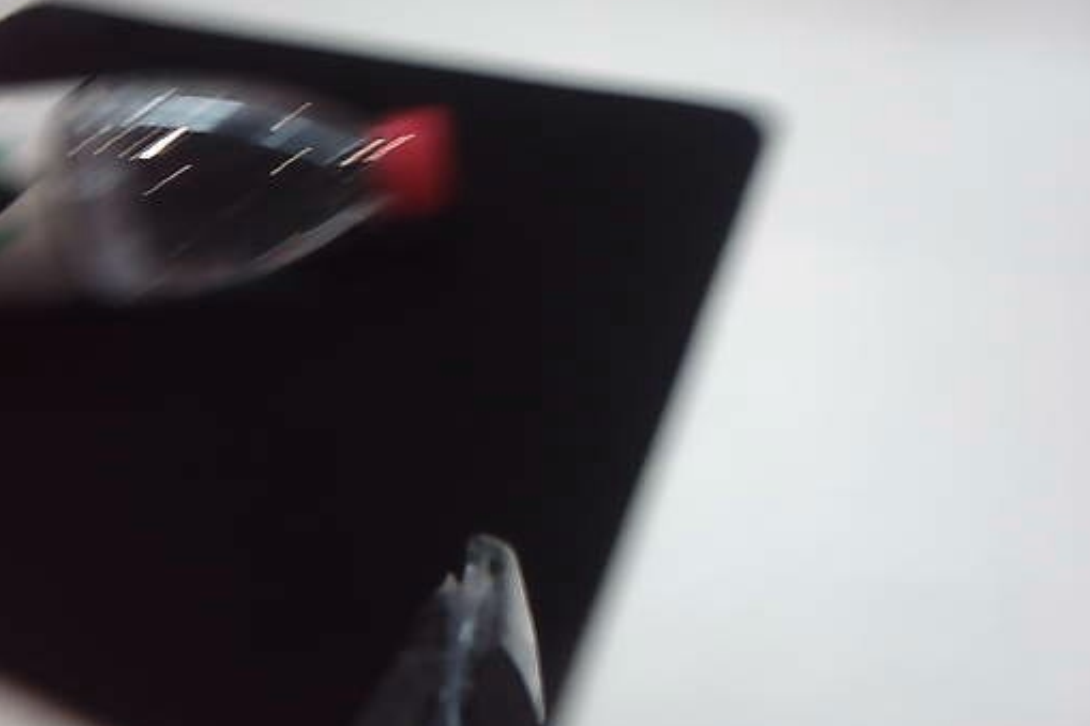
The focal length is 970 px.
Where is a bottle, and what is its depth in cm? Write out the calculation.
Pixel: (129, 187)
Endpoints: (155, 78), (155, 296)
Size in pixels = 296 − 78 = 218 px
Actual size ≈ 6.2 cm
Distance = focal length × actual size ÷ size in pixels = 970 × 6.2 ÷ 218 = 27.6 cm
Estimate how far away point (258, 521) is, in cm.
22.9
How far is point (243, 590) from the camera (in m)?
0.22
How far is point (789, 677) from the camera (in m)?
0.20
